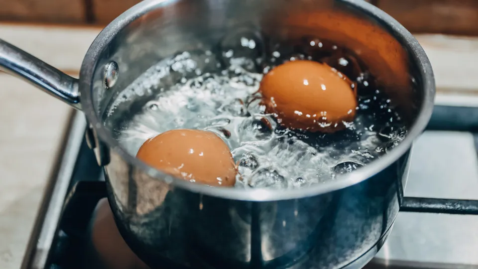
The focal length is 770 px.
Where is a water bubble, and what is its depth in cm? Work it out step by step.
Location: (242, 47)
Endpoints: (219, 45), (264, 49)
Span in pixels = √((264 − 219)² + (49 − 45)²) = 45 px
True span ≈ 2.8 cm
Distance = focal length × true span ÷ span in pixels = 770 × 2.8 ÷ 45 = 47.9 cm
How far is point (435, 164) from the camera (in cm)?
45.4
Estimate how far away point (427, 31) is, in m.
0.567
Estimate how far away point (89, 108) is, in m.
0.350
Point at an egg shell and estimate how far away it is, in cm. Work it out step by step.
Location: (309, 96)
Endpoints: (260, 83), (355, 109)
Span in pixels = √((355 − 260)² + (109 − 83)²) = 98 px
True span ≈ 5.6 cm
Distance = focal length × true span ÷ span in pixels = 770 × 5.6 ÷ 98 = 44.0 cm
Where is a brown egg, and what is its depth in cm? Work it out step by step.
Location: (191, 157)
Endpoints: (142, 145), (235, 167)
Span in pixels = √((235 − 142)² + (167 − 145)²) = 96 px
True span ≈ 4.8 cm
Distance = focal length × true span ÷ span in pixels = 770 × 4.8 ÷ 96 = 38.5 cm
